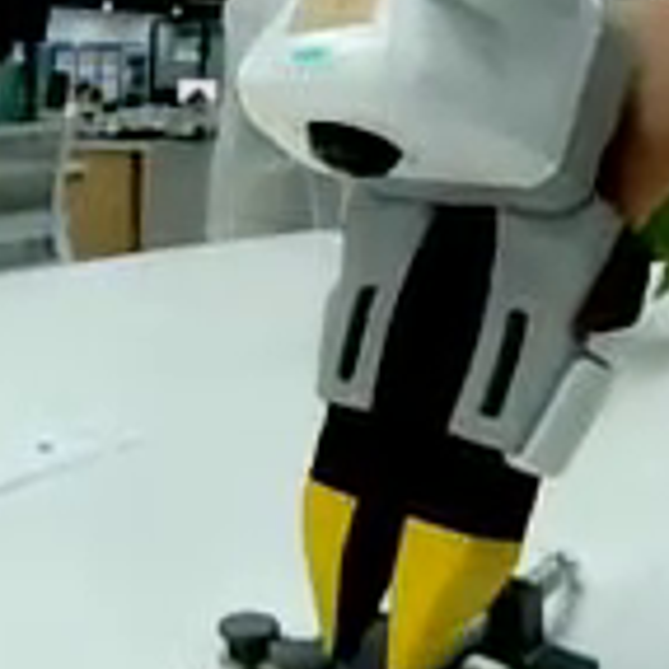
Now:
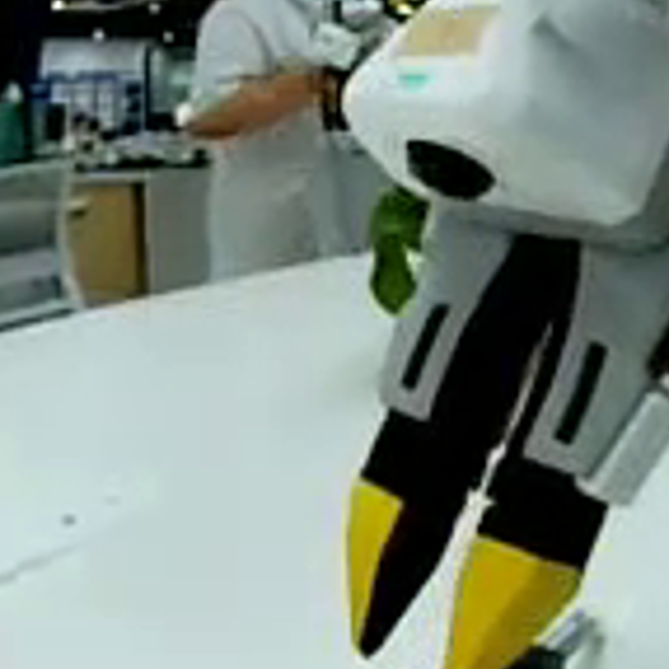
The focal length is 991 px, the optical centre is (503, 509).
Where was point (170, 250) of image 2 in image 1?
[166, 220]
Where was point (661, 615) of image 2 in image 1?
[643, 570]
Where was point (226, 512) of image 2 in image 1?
[207, 450]
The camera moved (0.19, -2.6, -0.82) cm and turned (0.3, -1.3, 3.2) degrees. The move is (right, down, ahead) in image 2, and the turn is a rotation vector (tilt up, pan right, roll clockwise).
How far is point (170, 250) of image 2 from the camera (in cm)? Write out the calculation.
Match in image 1: (166, 220)
Lens distortion: too large to triangulate
Estimated depth ≈ 476.2 cm
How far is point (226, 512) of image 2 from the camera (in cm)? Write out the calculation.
Match in image 1: (207, 450)
Lens distortion: too large to triangulate
Estimated depth ≈ 61.8 cm
